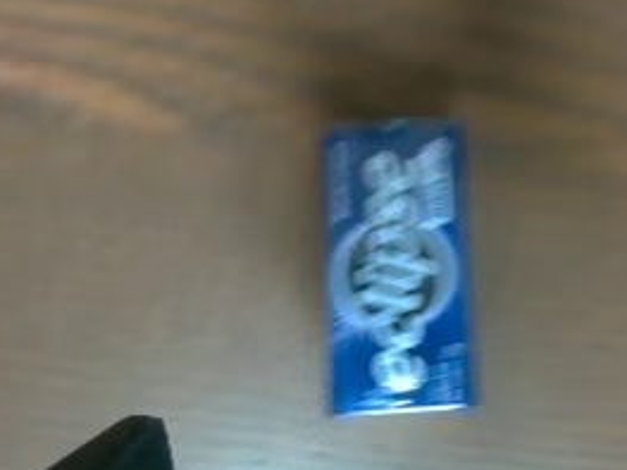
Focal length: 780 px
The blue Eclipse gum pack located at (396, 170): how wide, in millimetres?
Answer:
37
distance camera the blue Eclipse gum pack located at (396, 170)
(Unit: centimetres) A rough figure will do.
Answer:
21
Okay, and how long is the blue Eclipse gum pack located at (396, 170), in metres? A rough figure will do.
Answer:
0.08
